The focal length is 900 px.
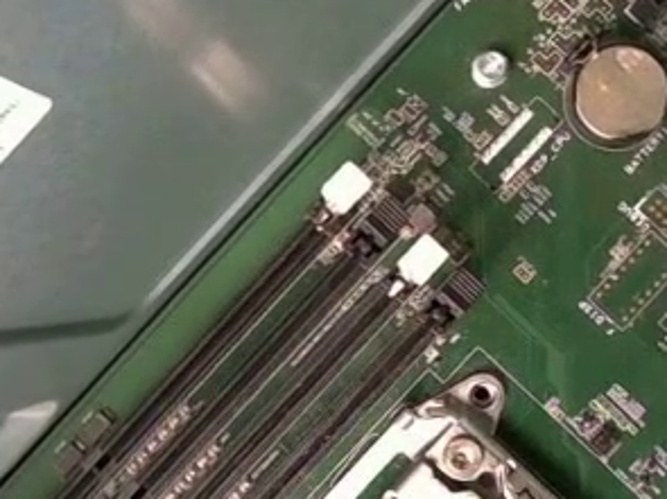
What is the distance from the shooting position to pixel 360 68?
19.0 cm

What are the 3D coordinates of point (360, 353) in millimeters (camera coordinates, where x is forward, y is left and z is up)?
(190, -6, -22)

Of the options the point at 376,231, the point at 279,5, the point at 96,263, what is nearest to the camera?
the point at 279,5

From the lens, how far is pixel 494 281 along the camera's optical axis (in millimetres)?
190

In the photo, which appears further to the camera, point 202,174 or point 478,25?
point 478,25

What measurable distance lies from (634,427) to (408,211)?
6.8 centimetres

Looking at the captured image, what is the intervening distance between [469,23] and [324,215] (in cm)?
5.3

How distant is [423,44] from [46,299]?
0.098 metres

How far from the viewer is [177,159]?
0.141 m

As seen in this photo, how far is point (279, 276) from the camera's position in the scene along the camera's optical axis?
0.628 feet

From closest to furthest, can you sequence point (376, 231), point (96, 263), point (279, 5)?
point (279, 5), point (96, 263), point (376, 231)

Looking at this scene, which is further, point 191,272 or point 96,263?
point 191,272

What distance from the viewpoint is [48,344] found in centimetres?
15.7

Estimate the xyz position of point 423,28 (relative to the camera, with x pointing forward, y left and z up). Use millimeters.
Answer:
(194, -20, 47)

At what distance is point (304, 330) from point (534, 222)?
0.179ft

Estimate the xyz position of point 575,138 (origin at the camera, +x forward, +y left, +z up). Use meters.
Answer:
(0.190, -0.052, 0.024)

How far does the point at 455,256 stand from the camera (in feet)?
0.622

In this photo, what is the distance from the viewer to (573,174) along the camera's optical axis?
0.189 meters

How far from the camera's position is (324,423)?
0.617 ft

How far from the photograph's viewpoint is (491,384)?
0.619ft

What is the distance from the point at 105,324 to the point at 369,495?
6.5 cm

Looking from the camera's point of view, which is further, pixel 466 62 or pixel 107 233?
pixel 466 62

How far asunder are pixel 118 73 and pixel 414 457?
114 millimetres
